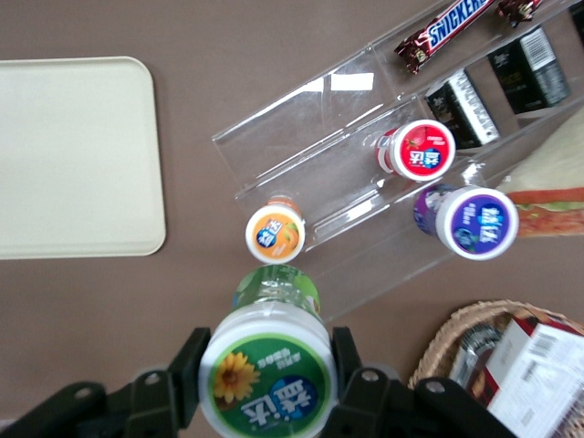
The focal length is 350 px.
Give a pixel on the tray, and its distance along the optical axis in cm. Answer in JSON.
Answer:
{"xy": [73, 155], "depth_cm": 48.1}

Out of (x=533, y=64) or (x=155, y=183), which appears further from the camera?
(x=155, y=183)

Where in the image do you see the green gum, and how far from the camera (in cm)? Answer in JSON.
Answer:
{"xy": [265, 375], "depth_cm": 12.7}

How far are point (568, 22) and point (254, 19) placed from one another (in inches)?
14.90

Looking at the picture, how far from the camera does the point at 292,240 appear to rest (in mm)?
324

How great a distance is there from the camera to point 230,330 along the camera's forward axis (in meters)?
0.13

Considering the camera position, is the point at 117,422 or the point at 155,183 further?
the point at 155,183

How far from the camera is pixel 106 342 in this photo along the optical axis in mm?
521

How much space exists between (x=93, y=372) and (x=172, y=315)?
0.16 metres

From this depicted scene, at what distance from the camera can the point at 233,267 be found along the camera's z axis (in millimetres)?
503

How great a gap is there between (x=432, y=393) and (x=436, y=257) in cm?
43.1

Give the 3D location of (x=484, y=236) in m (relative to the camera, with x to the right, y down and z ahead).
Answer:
(0.140, 0.013, 0.260)

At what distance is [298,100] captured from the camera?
0.47 metres

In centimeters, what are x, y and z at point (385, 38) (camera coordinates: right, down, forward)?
(11.6, -23.5, 45.4)

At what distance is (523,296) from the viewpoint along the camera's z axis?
505 mm

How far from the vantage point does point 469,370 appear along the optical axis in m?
0.44

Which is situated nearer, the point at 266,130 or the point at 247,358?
the point at 247,358

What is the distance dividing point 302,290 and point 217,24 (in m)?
0.41

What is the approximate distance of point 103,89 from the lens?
18.40 inches
